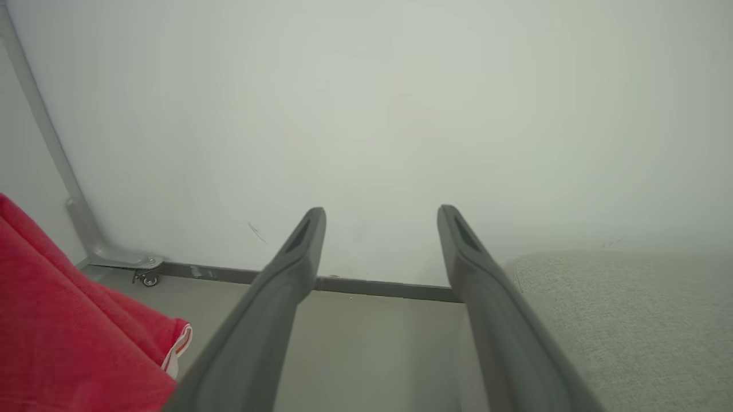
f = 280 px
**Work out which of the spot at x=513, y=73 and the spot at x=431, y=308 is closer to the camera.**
spot at x=513, y=73

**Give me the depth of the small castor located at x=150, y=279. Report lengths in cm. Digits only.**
79.5

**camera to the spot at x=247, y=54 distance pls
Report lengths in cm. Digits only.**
53.0

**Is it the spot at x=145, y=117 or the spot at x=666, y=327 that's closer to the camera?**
spot at x=666, y=327

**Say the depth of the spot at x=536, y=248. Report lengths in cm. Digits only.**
64.9

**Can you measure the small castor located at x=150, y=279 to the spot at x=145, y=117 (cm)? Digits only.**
44.9

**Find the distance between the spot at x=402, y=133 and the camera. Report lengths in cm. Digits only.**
56.3

